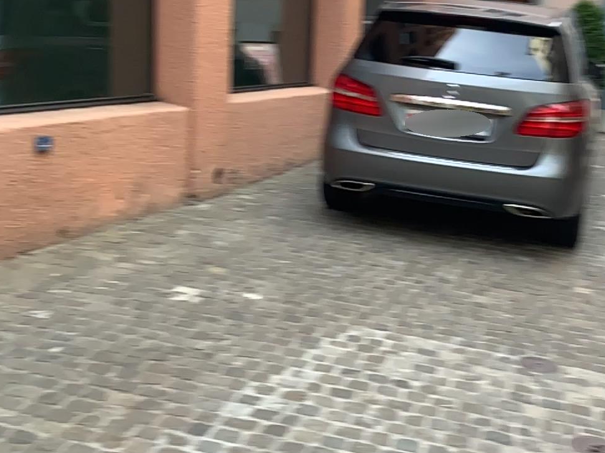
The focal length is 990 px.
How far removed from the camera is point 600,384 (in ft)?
13.4

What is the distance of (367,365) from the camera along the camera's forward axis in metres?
4.01

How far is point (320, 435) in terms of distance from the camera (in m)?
3.33

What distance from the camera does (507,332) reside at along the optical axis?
4.63 m

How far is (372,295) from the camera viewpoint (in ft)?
16.3

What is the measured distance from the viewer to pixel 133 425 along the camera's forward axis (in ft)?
10.7
